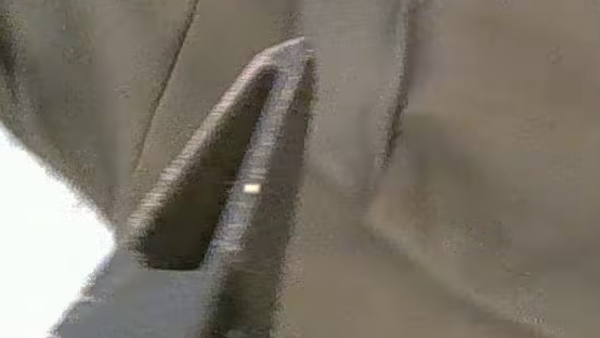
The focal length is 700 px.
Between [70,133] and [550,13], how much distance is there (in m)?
0.191

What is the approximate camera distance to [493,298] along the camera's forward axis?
9.05 inches

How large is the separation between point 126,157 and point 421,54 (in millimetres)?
121

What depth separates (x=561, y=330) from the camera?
0.717ft

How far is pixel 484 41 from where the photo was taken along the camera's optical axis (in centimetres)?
23.0

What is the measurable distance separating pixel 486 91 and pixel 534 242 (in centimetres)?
5.3

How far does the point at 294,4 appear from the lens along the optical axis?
265 mm

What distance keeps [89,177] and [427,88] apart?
14.0 centimetres

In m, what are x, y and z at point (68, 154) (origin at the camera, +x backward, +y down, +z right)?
(-0.299, -0.007, -0.088)

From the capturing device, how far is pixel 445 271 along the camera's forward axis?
237 mm

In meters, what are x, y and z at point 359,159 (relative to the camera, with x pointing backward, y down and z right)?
(-0.256, -0.004, 0.022)

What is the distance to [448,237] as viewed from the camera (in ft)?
0.773

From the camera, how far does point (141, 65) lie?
281 mm

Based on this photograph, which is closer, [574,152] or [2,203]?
[574,152]

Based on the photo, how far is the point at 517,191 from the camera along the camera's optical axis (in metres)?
0.227

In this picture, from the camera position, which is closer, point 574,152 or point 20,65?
point 574,152

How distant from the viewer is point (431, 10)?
238 millimetres

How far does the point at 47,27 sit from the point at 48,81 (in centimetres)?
2.2

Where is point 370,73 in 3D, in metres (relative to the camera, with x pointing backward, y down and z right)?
(-0.252, -0.035, 0.026)

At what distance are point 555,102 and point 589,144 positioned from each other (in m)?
0.018
